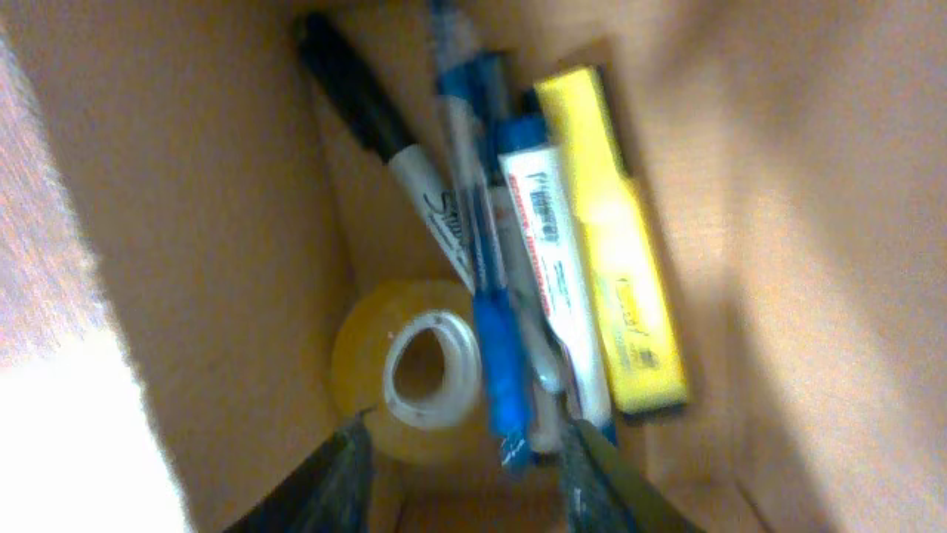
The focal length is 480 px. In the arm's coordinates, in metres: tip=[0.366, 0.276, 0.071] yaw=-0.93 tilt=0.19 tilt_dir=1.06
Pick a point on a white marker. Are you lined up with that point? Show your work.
White marker: pixel (548, 253)
Where the gripper would land: (482, 339)
Gap right in the image ≈ 0.018 m
Gap up in the image ≈ 0.026 m
Image right, in the arm's axes = (cos(yaw), sin(yaw)) = (cos(-0.93), sin(-0.93)) = (0.598, -0.802)
Image up, in the arm's axes = (-sin(yaw), cos(yaw)) = (0.802, 0.598)
Move = gap right * image right + gap up * image up = 0.018 * (0.598, -0.802) + 0.026 * (0.802, 0.598) = (0.032, 0.001) m
New position = tip + move = (0.366, 0.276) + (0.032, 0.001) = (0.398, 0.277) m
Distance to move = sqrt(0.032^2 + 0.001^2) = 0.032 m
Lined up (within 0.02 m)? 0.032 >= 0.02, so no
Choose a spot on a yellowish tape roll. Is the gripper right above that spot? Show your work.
Yellowish tape roll: pixel (407, 369)
Where the gripper would land: (482, 339)
Gap right in the image ≈ -0.023 m
Gap up in the image ≈ -0.013 m
Image right, in the arm's axes = (cos(yaw), sin(yaw)) = (cos(-0.93), sin(-0.93)) = (0.598, -0.802)
Image up, in the arm's axes = (-sin(yaw), cos(yaw)) = (0.802, 0.598)
Move = gap right * image right + gap up * image up = -0.023 * (0.598, -0.802) + (-0.013) * (0.802, 0.598) = (-0.024, 0.011) m
New position = tip + move = (0.366, 0.276) + (-0.024, 0.011) = (0.342, 0.287) m
Distance to move = sqrt((-0.024)^2 + 0.011^2) = 0.026 m
Lined up (within 0.02 m)? 0.026 >= 0.02, so no
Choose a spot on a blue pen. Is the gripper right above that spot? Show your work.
Blue pen: pixel (496, 326)
Where the gripper would land: (482, 339)
Gap right in the image ≈ 0.004 m
Gap up in the image ≈ 0.004 m
Image right, in the arm's axes = (cos(yaw), sin(yaw)) = (cos(-0.93), sin(-0.93)) = (0.598, -0.802)
Image up, in the arm's axes = (-sin(yaw), cos(yaw)) = (0.802, 0.598)
Move = gap right * image right + gap up * image up = 0.004 * (0.598, -0.802) + 0.004 * (0.802, 0.598) = (0.006, -0.001) m
New position = tip + move = (0.366, 0.276) + (0.006, -0.001) = (0.372, 0.275) m
Distance to move = sqrt(0.006^2 + (-0.001)^2) = 0.006 m
Lined up (within 0.02 m)? 0.006 < 0.02, so yes
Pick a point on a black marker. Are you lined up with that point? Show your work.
Black marker: pixel (370, 110)
Where the gripper would land: (482, 339)
Gap right in the image ≈ -0.037 m
Gap up in the image ≈ 0.066 m
Image right, in the arm's axes = (cos(yaw), sin(yaw)) = (cos(-0.93), sin(-0.93)) = (0.598, -0.802)
Image up, in the arm's axes = (-sin(yaw), cos(yaw)) = (0.802, 0.598)
Move = gap right * image right + gap up * image up = -0.037 * (0.598, -0.802) + 0.066 * (0.802, 0.598) = (0.031, 0.069) m
New position = tip + move = (0.366, 0.276) + (0.031, 0.069) = (0.397, 0.345) m
Distance to move = sqrt(0.031^2 + 0.069^2) = 0.076 m
Lined up (within 0.02 m)? 0.076 >= 0.02, so no
